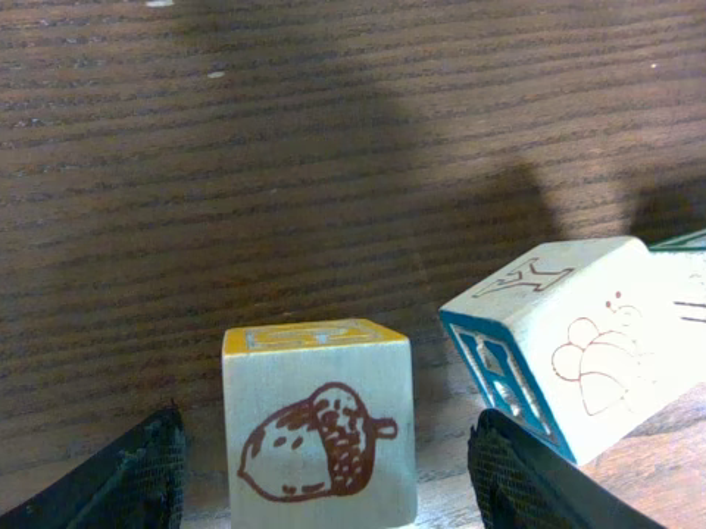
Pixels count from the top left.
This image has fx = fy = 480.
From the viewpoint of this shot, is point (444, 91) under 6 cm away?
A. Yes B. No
B

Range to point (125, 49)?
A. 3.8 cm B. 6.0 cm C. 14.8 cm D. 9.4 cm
D

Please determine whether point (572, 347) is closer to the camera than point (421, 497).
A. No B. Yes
B

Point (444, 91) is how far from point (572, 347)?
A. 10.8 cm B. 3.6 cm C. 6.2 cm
C

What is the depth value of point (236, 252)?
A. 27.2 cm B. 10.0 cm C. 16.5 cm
B

